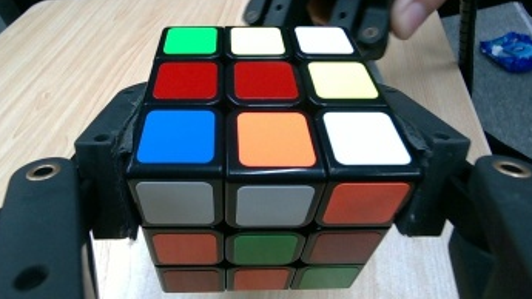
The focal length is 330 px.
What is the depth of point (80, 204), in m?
0.062
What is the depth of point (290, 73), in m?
0.086
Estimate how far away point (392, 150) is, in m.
0.070
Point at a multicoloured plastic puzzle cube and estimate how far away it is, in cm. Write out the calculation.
Location: (273, 174)
Edge pixels: (131, 159), (414, 159)
Size in the image = 414 - 131 = 283 px
True size ≈ 5.8 cm
Depth = focal length × true size / size in the image = 330 × 5.8 / 283 = 6.8 cm
